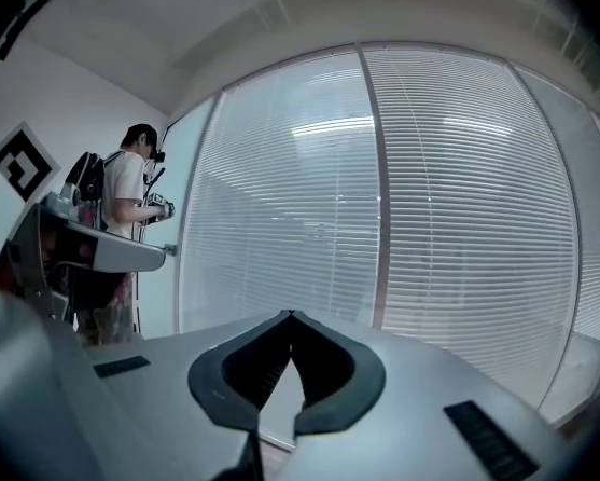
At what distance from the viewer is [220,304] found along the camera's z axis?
27.38 inches

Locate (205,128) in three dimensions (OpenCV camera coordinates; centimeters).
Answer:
(-66.6, -78.7, 89.0)

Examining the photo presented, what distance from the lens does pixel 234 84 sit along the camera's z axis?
86.8 cm

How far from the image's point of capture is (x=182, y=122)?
1.062 metres

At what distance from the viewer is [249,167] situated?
708 mm

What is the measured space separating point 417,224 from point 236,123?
3.408 feet

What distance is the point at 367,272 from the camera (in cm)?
50.1

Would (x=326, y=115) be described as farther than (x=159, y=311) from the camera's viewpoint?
No

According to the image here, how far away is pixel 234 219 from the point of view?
0.709 m

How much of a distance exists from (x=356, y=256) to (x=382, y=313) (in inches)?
7.84

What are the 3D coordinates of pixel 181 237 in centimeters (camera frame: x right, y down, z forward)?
(-70.4, -0.7, 83.0)

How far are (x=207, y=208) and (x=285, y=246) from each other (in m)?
0.513

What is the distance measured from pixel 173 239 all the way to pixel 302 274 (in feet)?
2.845

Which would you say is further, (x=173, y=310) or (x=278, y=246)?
(x=173, y=310)

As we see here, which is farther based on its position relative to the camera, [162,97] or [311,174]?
[162,97]

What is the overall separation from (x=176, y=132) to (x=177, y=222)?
987mm

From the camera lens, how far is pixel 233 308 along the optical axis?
0.664 m

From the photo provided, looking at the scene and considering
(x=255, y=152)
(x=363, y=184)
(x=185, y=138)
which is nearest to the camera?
(x=363, y=184)

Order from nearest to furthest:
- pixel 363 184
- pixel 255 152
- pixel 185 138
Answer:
1. pixel 363 184
2. pixel 255 152
3. pixel 185 138

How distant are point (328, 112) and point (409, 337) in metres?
0.903

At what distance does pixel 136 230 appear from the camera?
1.076 meters

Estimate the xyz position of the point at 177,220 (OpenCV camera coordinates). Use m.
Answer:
(-0.783, -0.118, 0.873)

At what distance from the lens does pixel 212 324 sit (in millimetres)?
702
